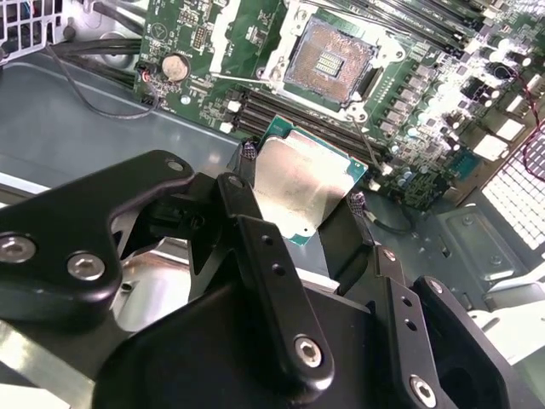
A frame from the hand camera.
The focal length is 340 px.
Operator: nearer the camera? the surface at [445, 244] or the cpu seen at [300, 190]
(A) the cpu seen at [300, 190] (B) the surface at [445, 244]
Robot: A
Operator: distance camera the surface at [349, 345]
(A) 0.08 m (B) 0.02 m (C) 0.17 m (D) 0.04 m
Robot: A
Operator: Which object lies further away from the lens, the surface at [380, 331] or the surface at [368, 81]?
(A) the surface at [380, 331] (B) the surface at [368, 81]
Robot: B
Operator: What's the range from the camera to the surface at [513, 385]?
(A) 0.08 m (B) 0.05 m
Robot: A
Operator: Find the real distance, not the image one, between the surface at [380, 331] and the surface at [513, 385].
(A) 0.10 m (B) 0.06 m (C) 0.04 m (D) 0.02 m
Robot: C
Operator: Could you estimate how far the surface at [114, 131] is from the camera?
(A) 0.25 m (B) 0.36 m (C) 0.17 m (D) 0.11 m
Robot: A
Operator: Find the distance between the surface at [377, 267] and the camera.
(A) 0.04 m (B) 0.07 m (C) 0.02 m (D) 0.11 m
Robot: D
